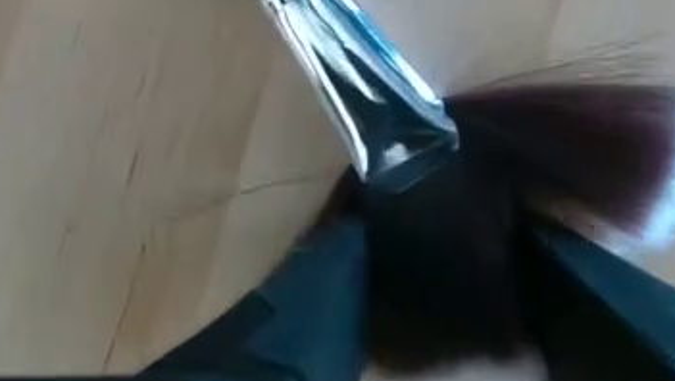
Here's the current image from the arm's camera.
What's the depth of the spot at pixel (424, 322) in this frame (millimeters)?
97 mm.
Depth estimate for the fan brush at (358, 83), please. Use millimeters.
93 mm.
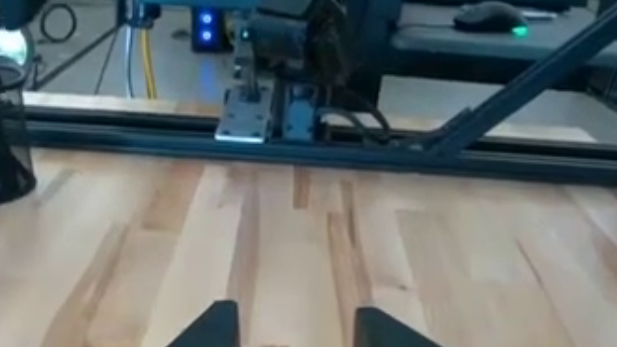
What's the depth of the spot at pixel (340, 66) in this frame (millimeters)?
588 mm.
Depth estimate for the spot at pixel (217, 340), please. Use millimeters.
86 mm.
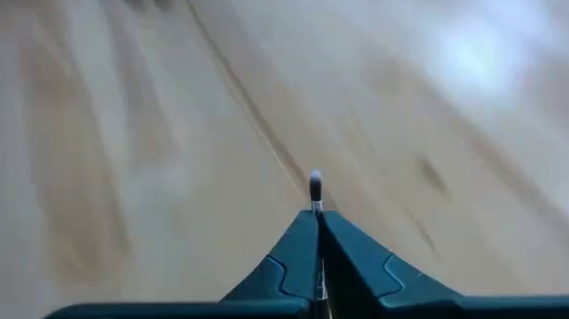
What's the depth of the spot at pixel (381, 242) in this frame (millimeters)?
177 mm.
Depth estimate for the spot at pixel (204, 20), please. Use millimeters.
271 mm.
